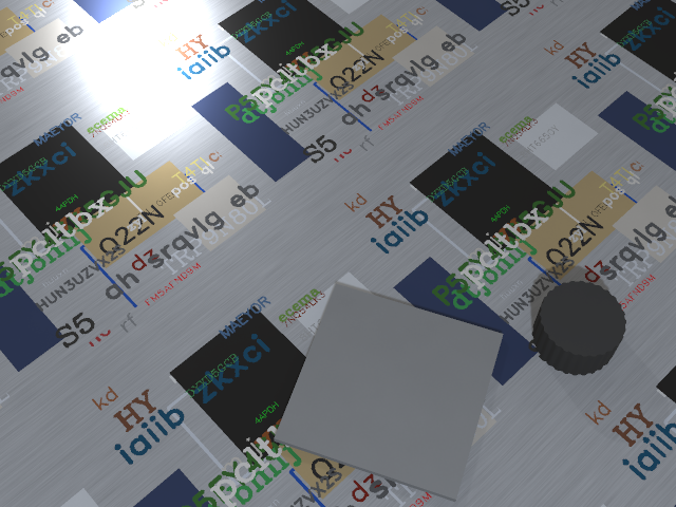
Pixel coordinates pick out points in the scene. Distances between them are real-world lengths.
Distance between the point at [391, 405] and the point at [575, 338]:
0.090 m
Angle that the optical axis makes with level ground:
58 deg
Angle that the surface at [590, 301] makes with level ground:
0 deg
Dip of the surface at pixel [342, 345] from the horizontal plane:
0 deg
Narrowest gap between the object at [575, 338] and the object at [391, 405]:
0.015 m
